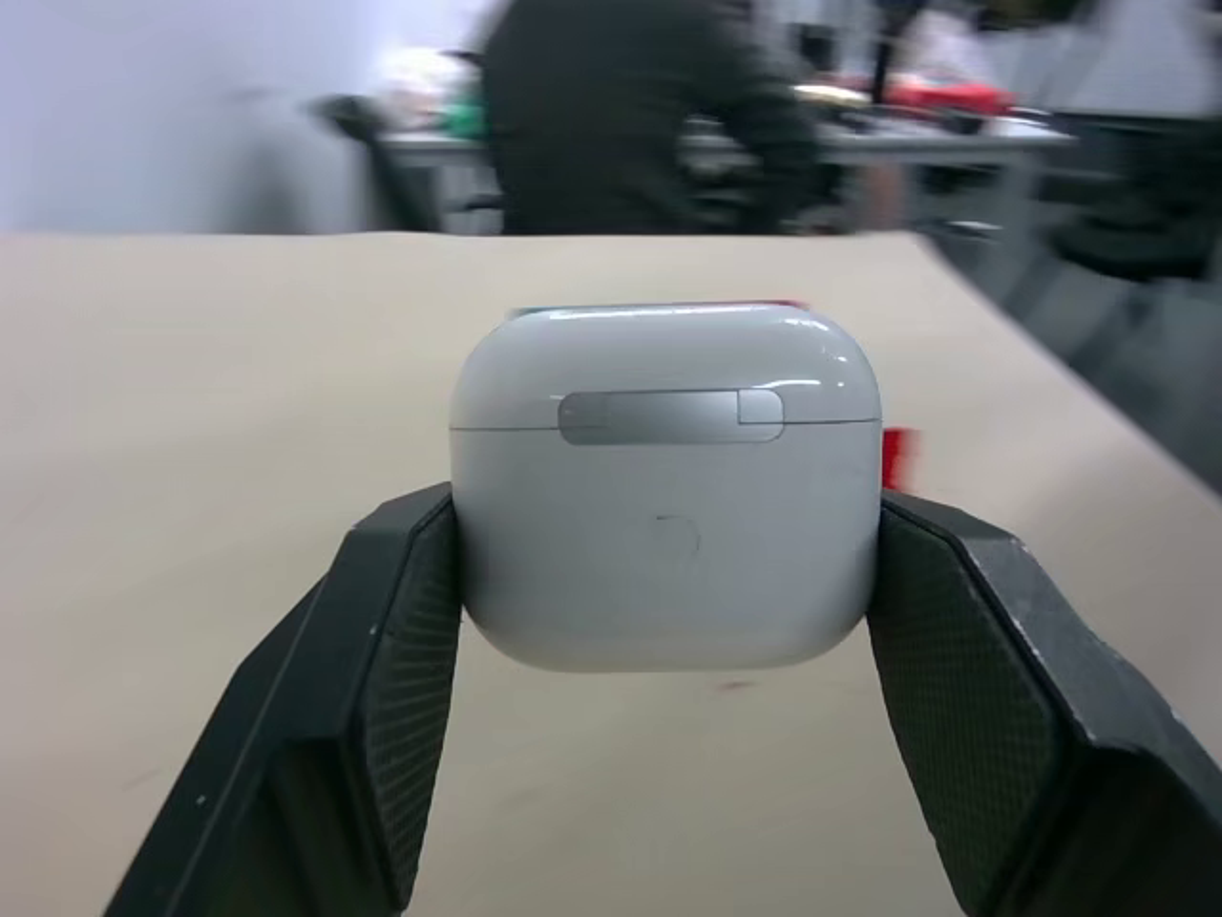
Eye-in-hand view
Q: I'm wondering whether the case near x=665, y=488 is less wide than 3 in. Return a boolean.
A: True
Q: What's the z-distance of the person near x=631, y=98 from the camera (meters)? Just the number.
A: 1.001
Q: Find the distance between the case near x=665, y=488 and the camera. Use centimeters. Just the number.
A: 8.7
